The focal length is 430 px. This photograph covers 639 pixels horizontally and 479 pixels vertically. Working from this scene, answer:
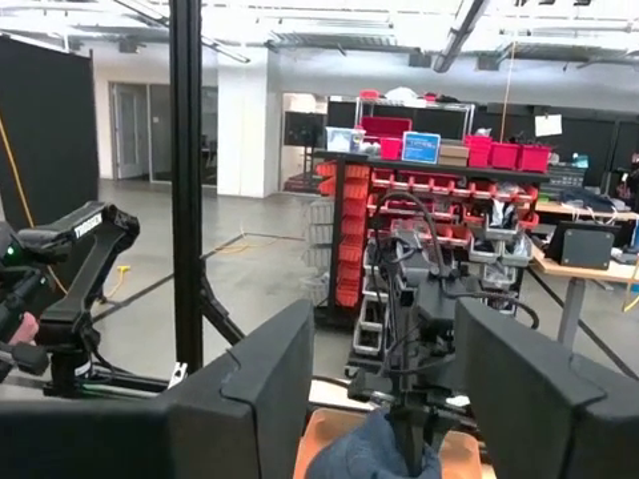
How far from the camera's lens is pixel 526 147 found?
7.204 ft

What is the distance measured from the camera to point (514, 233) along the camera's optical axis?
2229mm

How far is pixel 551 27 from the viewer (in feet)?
15.387

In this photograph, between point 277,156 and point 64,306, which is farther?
point 277,156

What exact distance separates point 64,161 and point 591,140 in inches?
208.63

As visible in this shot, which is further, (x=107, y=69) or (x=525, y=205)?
(x=107, y=69)

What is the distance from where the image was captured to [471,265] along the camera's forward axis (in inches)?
95.17

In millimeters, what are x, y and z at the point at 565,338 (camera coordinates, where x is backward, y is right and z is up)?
(-2573, 1535, -619)

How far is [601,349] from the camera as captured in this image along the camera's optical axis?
3070 millimetres

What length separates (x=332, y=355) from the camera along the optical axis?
8.788 feet

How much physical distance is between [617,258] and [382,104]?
2894mm

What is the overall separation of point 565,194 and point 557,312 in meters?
1.742

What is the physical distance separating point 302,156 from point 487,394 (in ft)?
19.348

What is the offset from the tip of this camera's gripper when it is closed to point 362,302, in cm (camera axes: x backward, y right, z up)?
(-255.1, 25.8, -37.5)

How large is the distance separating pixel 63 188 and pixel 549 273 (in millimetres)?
2954

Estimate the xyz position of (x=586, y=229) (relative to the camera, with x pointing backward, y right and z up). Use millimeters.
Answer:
(-2197, 1426, 54)

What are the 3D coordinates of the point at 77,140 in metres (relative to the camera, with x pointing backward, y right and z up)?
(-2.877, -1.590, 0.655)

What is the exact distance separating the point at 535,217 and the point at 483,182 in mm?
346

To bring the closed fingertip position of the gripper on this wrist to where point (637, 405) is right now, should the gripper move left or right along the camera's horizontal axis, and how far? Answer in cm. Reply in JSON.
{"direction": "right", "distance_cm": 2.7}

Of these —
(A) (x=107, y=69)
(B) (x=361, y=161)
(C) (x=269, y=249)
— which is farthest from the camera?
(A) (x=107, y=69)

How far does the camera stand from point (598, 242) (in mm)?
2208

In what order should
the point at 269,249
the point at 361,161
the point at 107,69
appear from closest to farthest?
the point at 361,161 < the point at 269,249 < the point at 107,69

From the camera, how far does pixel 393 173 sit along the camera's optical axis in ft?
8.094

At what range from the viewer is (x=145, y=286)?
11.595 ft

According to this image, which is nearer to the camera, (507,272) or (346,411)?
(346,411)

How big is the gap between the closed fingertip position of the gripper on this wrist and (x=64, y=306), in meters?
0.787

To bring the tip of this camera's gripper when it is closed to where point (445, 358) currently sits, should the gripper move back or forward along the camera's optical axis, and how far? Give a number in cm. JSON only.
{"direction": "forward", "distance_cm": 39.0}
